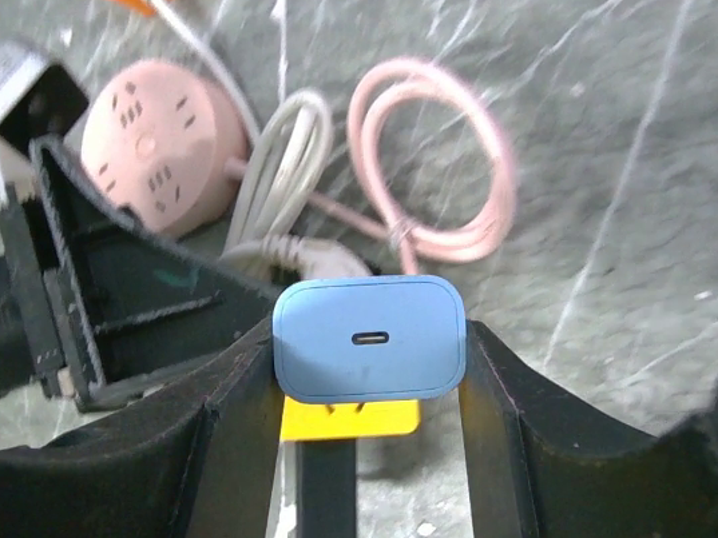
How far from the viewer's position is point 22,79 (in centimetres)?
24.0

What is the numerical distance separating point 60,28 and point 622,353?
0.423 meters

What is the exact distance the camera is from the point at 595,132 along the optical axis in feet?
0.848

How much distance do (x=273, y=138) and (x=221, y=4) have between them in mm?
118

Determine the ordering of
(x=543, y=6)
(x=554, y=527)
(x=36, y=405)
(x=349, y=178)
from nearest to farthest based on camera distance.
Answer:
(x=554, y=527), (x=543, y=6), (x=349, y=178), (x=36, y=405)

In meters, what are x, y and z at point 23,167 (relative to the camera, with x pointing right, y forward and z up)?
(-0.130, 0.233, 0.040)

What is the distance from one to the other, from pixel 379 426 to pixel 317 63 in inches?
8.03

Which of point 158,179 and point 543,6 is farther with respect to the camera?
point 158,179

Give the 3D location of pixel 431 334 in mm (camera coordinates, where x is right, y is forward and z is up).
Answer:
(16, 130, -15)

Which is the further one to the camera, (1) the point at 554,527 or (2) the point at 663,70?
(2) the point at 663,70

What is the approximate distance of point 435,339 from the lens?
0.130 meters

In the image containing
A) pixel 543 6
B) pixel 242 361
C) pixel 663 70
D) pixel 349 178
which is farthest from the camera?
pixel 349 178

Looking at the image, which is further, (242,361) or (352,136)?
(352,136)

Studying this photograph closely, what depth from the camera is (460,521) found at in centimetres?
28.1

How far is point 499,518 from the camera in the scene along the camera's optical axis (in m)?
0.090

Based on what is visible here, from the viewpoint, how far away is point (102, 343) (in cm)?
21.4

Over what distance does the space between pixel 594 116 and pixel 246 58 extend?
0.668 ft

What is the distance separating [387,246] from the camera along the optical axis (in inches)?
11.90

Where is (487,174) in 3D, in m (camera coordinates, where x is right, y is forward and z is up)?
(0.063, 0.280, 0.047)

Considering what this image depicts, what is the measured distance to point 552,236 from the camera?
266 millimetres

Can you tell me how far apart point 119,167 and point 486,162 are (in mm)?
208

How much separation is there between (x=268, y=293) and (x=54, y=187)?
0.086 meters

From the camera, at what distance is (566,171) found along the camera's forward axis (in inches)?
10.38
